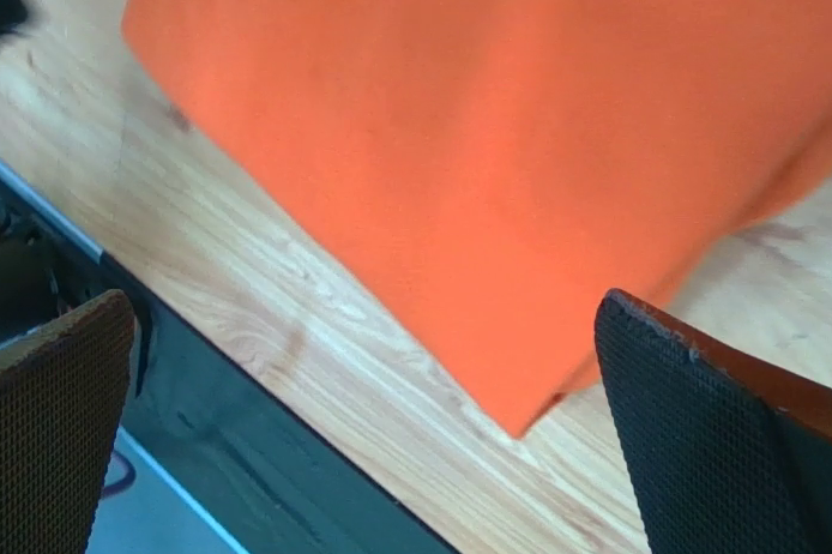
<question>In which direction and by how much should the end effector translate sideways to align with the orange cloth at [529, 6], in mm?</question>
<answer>42 mm to the right.</answer>
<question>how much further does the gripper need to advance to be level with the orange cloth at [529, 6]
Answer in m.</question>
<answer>0.09 m.</answer>
